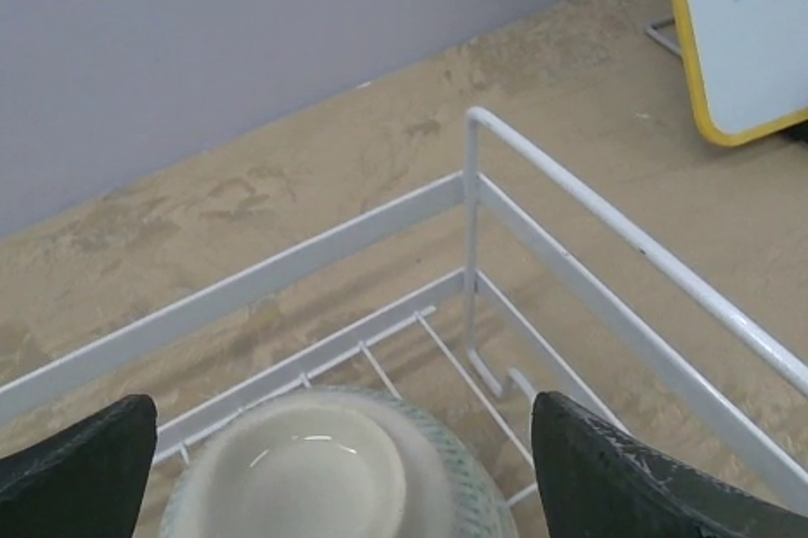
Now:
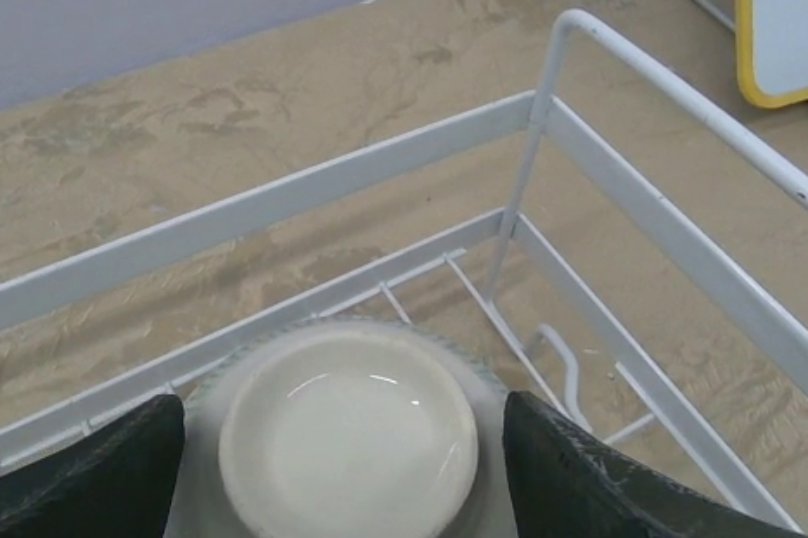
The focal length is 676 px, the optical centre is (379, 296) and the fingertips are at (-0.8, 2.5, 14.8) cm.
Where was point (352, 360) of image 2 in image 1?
[306, 428]
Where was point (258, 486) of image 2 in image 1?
[227, 535]
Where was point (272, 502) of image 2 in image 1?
out of view
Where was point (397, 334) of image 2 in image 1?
[347, 402]
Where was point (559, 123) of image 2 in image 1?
[488, 196]
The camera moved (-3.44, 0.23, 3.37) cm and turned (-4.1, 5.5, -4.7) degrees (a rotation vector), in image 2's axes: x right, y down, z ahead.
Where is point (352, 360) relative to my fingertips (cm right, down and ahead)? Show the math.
Match in image 1: (306, 428)
Lens distortion: small
Without the rotation = (306, 428) rotated by (4.1, -5.5, 4.7) degrees = (232, 371)
Disparity in x = 232 − 352 = -120 px
Pixels from centre = 232 − 379 = -147 px
Depth = (focal length × move right − pixels from centre × move ahead) / disparity = (676 × (-3.44) − (-147) × 3.37) / (-120) = (-2325.44 − (-495.39)) / (-120) = -1830.05 / (-120) = 15.3 cm
Right of the camera = (x − centre x) × depth / focal length = (352 − 379) × 15.3 / 676 = -0.6 cm
Down from the camera = (y − centre y) × depth / focal length = (360 − 296) × 15.3 / 676 = 1.4 cm
From the fingertips = (right, down, depth) − fingertips = (-0.6, 1.4, 15.3) − (-0.8, 2.5, 14.8) = (0.2, -1.1, 0.5) cm
Between the fingers? maybe
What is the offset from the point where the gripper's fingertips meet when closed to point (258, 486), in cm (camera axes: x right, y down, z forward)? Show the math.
Match in image 1: (227, 535)
Lens distortion: small
Without the rotation = (227, 535) rotated by (4.1, -5.5, 4.7) degrees = (144, 472)
Disparity in x = 144 − 258 = -114 px
Pixels from centre = 144 − 379 = -235 px
Depth = (focal length × move right − pixels from centre × move ahead) / disparity = (676 × (-3.44) − (-235) × 3.37) / (-114) = (-2325.44 − (-791.95)) / (-114) = -1533.49 / (-114) = 13.5 cm
Right of the camera = (x − centre x) × depth / focal length = (258 − 379) × 13.5 / 676 = -2.4 cm
Down from the camera = (y − centre y) × depth / focal length = (486 − 296) × 13.5 / 676 = 3.8 cm
From the fingertips = (right, down, depth) − fingertips = (-2.4, 3.8, 13.5) − (-0.8, 2.5, 14.8) = (-1.6, 1.3, -1.3) cm
Between the fingers? yes
